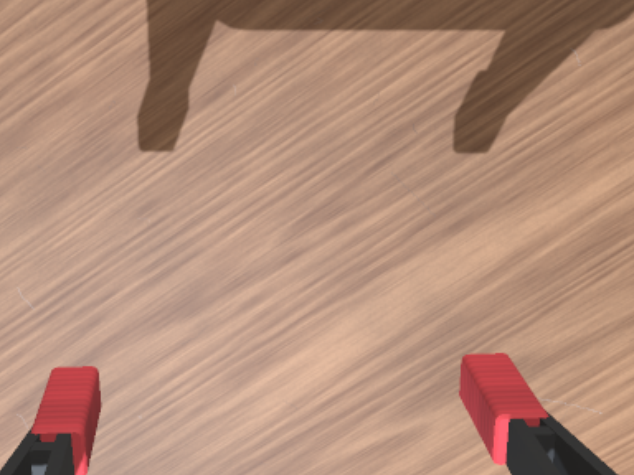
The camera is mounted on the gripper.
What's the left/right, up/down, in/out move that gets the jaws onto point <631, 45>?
8.1 cm right, 5.0 cm up and 5.8 cm forward to reach point <631, 45>.
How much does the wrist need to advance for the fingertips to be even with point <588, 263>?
Something like 5.5 cm.
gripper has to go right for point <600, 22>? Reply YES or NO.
YES.
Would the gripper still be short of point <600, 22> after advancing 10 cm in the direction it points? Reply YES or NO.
NO.
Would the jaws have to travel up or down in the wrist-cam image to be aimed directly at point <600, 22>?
I'd say up.
